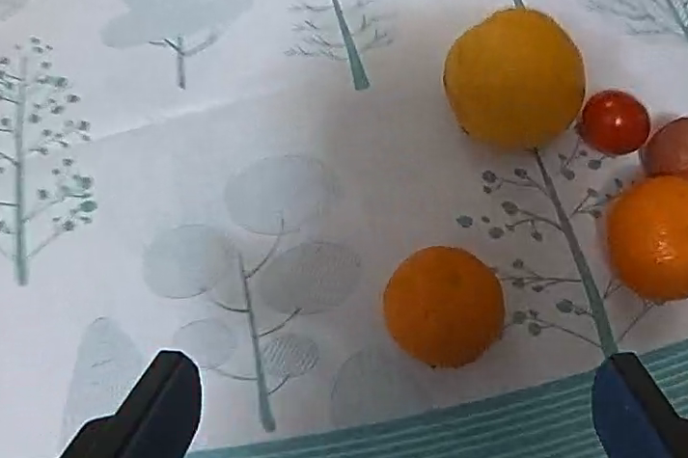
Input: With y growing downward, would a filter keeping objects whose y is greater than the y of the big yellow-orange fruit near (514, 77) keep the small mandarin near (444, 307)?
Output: yes
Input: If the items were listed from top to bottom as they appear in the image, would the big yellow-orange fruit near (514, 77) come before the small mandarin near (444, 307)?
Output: yes
